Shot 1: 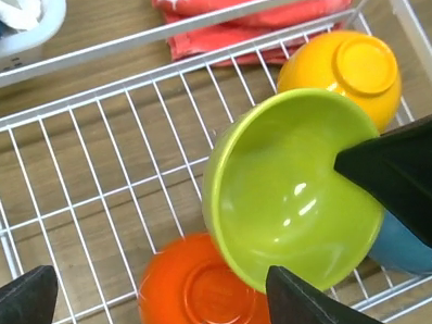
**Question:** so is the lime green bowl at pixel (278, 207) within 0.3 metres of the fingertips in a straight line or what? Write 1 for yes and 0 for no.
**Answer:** 1

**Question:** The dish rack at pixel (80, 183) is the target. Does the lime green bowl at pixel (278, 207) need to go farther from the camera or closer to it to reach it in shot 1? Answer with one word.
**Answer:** Farther.

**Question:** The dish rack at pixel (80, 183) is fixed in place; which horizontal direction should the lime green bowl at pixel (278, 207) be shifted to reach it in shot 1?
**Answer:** Left.

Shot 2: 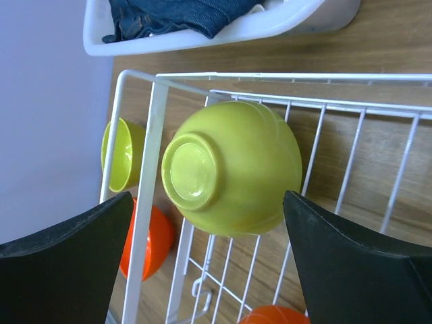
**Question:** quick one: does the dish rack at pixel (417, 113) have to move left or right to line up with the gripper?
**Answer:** Left.

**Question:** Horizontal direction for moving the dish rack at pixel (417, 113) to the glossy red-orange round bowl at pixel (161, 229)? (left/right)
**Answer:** Left.

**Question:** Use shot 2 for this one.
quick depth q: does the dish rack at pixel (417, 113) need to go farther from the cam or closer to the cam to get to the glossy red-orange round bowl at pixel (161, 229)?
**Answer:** Farther.

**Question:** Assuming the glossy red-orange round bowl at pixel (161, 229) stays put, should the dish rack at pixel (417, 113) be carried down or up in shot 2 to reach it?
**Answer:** Down.

